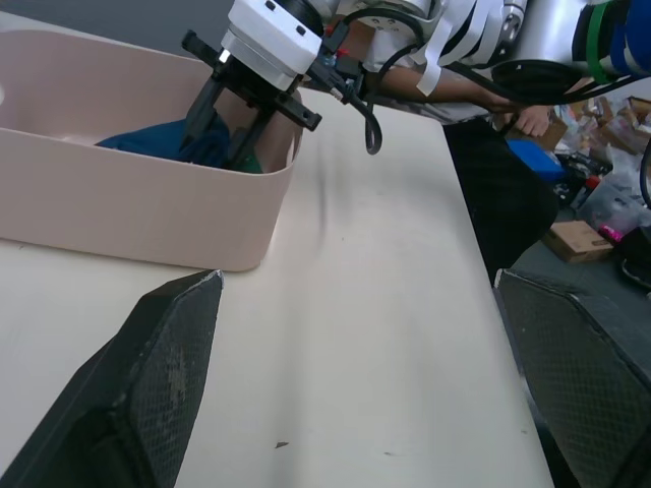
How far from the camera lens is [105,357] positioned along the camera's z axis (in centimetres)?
6.1

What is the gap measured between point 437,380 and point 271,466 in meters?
0.122

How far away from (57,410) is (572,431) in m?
0.084

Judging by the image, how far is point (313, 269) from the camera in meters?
0.317

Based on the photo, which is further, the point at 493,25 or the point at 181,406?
the point at 493,25

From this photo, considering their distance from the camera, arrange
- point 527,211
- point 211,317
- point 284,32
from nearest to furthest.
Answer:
point 211,317 < point 284,32 < point 527,211

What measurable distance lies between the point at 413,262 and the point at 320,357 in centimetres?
13.4

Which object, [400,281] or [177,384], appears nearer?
[177,384]

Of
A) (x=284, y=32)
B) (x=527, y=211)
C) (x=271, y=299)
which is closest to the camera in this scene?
(x=284, y=32)

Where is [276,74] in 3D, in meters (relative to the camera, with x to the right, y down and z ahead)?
(-0.029, -0.100, 0.238)

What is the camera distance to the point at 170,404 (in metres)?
0.066

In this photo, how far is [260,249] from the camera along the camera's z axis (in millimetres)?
285

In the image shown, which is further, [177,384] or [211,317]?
[211,317]

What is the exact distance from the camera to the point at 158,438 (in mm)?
62

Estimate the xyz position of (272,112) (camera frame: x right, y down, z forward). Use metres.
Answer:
(-0.037, -0.090, 0.275)

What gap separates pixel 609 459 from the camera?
6.1 centimetres

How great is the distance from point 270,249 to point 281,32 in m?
0.161

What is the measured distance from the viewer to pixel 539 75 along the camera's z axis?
12.76 inches

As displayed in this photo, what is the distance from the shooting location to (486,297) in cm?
33.9

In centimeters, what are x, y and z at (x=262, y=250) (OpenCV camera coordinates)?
(-4.5, 0.5, 28.9)

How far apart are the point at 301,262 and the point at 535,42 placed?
253 millimetres

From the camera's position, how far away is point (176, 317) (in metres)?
0.070

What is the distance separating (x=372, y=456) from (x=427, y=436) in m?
0.038
